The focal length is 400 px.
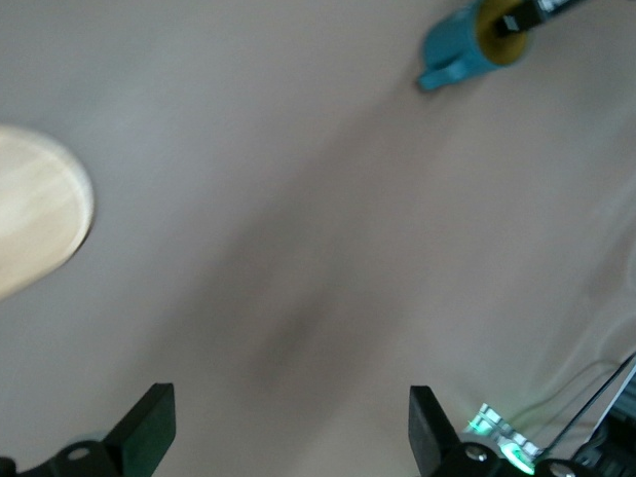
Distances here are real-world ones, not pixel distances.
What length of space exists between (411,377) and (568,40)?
527 millimetres

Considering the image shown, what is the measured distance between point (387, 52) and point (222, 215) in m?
0.27

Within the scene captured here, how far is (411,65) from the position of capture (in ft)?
1.60

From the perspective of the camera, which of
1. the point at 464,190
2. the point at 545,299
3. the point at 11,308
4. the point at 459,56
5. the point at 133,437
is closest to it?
the point at 133,437

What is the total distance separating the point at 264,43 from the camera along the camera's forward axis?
1.395 ft

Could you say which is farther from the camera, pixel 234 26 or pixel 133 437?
pixel 234 26

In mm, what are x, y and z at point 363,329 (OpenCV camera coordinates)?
(58, 118, 514)

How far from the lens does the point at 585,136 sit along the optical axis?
599mm

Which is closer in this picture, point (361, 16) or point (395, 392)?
point (361, 16)

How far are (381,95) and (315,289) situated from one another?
0.25 metres

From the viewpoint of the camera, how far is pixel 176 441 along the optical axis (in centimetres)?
45.1

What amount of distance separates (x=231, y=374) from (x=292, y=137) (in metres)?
0.28

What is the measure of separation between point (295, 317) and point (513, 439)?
1.440ft

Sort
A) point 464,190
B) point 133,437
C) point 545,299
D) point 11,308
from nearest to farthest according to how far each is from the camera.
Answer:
point 133,437, point 11,308, point 464,190, point 545,299

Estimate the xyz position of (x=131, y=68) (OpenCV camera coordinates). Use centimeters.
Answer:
(-18.3, -16.6, 38.7)

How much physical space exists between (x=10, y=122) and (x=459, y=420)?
2.176 ft

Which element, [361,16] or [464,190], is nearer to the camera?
[361,16]

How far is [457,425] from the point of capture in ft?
1.94

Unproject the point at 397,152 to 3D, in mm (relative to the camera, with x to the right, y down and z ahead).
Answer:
(98, -107, 496)

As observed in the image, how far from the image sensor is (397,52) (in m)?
0.48

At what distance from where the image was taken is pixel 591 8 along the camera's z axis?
0.57 metres

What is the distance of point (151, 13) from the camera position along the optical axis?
386 millimetres

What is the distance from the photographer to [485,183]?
0.55 metres
